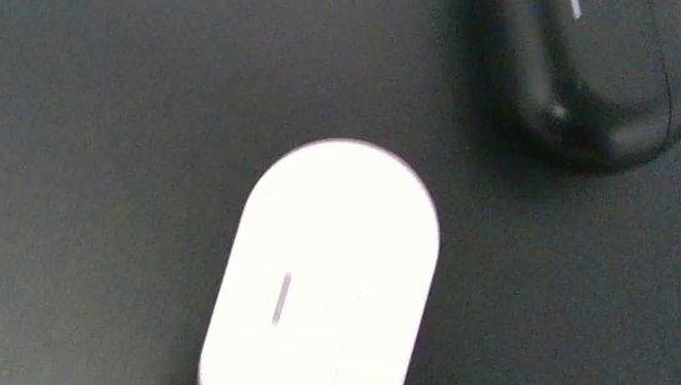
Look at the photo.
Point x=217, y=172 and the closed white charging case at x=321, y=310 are 4.3 cm apart.
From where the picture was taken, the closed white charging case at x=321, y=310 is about 10.1 cm away.
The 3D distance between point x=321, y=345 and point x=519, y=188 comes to 6.0 cm.
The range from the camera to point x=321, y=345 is 10.1 cm.
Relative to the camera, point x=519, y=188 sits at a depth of 13.0 cm.
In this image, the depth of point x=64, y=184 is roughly 12.0 cm.
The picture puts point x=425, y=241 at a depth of 10.8 cm.
